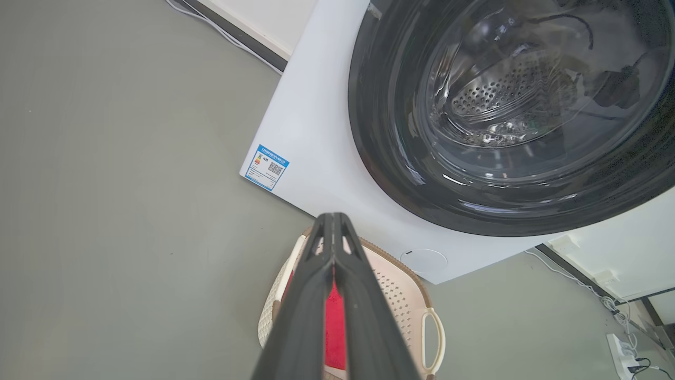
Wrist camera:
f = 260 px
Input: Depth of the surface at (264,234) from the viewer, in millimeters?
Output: 622 millimeters
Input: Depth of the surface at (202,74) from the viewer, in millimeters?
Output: 839 millimeters
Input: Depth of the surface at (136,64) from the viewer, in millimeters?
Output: 711 millimeters
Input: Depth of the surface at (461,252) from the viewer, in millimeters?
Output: 656 millimeters
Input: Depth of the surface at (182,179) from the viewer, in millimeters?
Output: 597 millimeters
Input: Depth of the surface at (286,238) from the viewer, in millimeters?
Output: 642 millimeters
